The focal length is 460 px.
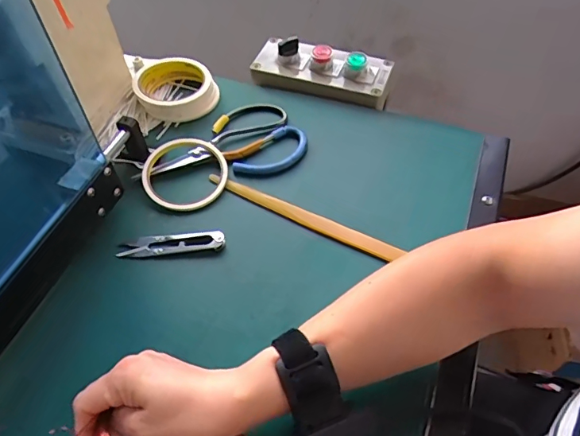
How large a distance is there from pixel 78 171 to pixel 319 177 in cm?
25.6

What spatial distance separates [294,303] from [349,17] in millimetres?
880

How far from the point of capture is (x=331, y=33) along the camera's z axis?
1.223 m

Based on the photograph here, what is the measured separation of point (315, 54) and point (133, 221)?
0.304 meters

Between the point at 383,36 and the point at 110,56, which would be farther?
the point at 383,36

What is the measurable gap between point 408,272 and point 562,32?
25.17 inches

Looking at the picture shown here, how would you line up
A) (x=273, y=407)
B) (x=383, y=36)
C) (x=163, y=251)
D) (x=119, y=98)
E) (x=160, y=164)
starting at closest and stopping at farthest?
1. (x=273, y=407)
2. (x=163, y=251)
3. (x=160, y=164)
4. (x=119, y=98)
5. (x=383, y=36)

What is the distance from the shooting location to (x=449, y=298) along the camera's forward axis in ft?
0.986

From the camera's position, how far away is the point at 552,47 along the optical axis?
803 mm

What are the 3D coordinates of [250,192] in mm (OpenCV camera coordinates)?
(-41, -27, 481)

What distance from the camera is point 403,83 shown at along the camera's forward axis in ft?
3.903

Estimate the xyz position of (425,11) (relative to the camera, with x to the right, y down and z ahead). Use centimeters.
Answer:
(25.0, -38.1, 84.5)

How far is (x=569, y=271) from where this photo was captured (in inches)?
10.62

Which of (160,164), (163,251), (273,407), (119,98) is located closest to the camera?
(273,407)

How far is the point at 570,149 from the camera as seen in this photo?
1.270 meters

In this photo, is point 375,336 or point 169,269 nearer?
point 375,336

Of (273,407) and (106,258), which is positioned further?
(106,258)

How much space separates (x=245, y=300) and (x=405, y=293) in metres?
0.167

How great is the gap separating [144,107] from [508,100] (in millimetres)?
830

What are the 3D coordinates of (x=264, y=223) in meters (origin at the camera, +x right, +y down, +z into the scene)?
(-0.026, 0.006, 0.467)

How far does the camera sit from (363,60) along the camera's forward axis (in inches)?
22.30

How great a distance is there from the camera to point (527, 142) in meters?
1.259

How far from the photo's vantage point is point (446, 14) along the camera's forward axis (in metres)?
0.823
